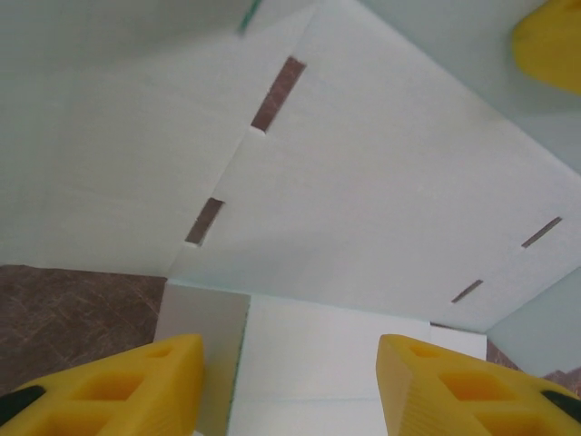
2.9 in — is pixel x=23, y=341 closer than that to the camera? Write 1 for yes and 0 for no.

0

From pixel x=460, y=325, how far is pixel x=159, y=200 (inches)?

7.6

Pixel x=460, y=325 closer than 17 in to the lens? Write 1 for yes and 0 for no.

1

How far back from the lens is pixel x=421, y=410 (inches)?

2.6

